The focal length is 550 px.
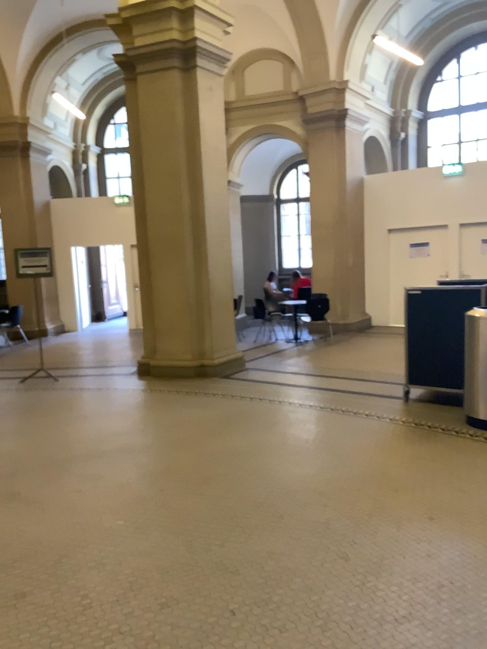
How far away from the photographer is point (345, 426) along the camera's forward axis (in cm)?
486

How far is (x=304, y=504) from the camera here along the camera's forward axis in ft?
11.1

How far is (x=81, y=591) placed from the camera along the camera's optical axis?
2.61 meters

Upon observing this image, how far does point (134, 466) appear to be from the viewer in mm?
4113

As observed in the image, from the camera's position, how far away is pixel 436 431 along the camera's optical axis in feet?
15.1

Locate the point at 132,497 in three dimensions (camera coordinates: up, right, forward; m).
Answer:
(-1.19, -0.73, 3.60)

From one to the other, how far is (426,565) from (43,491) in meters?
2.50

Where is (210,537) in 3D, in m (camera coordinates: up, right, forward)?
(-1.23, -0.18, 3.04)

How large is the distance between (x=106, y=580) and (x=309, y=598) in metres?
1.00

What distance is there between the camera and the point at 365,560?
2.76m

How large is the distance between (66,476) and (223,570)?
173cm

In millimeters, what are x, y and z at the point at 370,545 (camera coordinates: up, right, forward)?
(-1212, 681, 2902)

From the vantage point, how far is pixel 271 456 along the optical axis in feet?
13.8

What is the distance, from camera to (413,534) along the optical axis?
9.79ft

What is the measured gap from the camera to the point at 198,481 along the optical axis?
12.5ft
